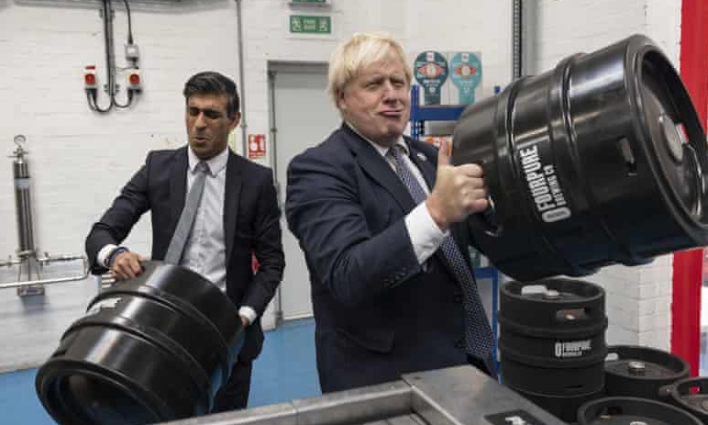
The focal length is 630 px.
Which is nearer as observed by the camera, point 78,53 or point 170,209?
point 170,209

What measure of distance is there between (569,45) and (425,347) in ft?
8.25

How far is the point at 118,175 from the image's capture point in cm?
452

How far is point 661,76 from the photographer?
108 centimetres

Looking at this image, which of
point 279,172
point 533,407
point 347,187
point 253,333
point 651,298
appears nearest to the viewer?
point 533,407

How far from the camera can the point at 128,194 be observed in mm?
2251

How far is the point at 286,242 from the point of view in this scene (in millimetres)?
5194

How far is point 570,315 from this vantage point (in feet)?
6.04

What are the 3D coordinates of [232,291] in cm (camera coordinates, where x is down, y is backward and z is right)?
(28, -218, -42)

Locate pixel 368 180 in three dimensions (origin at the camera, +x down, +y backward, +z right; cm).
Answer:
(-7, -139, 3)

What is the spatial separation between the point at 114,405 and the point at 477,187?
0.78 m

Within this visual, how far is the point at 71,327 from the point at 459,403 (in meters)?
0.71

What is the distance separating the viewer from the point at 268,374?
13.3 ft

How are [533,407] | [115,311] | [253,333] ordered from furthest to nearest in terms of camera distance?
[253,333] → [115,311] → [533,407]

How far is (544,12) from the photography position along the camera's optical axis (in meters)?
3.53

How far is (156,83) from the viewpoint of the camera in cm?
456

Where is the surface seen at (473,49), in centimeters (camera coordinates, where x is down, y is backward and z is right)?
(-111, -428, 81)

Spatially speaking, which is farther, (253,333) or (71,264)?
(71,264)

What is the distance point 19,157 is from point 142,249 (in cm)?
103

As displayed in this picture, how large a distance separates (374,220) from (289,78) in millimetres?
3946

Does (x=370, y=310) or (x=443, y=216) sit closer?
(x=443, y=216)

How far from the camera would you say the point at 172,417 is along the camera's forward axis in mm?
1072

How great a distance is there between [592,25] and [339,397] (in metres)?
2.77
